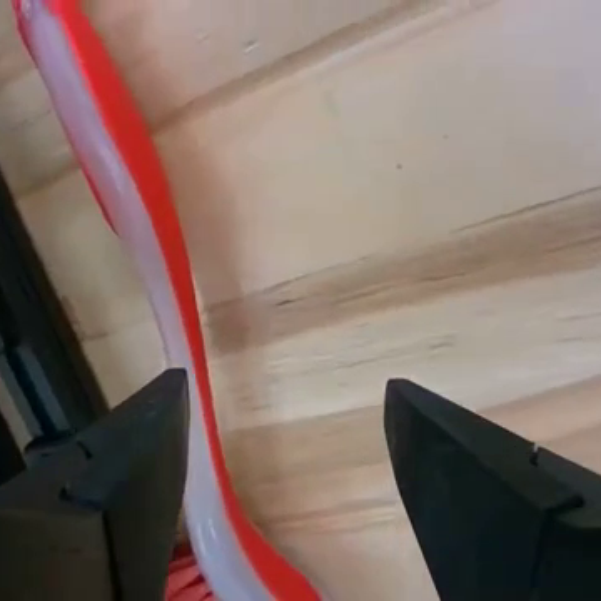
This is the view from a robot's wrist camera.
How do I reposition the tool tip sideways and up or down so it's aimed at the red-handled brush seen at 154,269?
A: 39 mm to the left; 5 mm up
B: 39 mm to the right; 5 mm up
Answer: A: 39 mm to the left; 5 mm up
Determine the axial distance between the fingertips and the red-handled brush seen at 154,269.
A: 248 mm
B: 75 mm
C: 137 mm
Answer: B: 75 mm
